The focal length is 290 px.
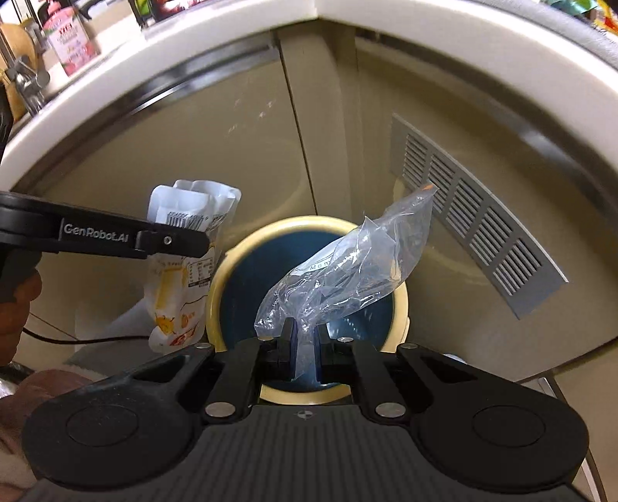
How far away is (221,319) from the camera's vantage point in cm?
41.1

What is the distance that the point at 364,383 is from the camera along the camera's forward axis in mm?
67

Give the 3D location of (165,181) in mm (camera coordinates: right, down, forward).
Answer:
(-177, -95, 321)

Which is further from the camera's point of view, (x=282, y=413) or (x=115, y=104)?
(x=115, y=104)

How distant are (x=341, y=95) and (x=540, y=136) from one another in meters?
0.275

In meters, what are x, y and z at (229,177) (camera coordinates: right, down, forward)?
(-0.105, -0.108, 0.368)

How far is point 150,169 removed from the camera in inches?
11.68

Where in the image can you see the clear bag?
[347,270]

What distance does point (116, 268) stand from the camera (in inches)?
14.55

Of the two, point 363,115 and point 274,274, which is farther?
point 274,274

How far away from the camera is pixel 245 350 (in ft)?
0.285

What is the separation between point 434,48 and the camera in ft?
0.477

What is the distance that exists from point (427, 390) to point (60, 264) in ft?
1.511

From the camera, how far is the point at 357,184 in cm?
45.6

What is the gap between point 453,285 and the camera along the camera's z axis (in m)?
0.322

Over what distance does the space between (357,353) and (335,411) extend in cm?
3.2

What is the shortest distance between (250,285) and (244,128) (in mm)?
264

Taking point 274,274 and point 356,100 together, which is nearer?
point 356,100
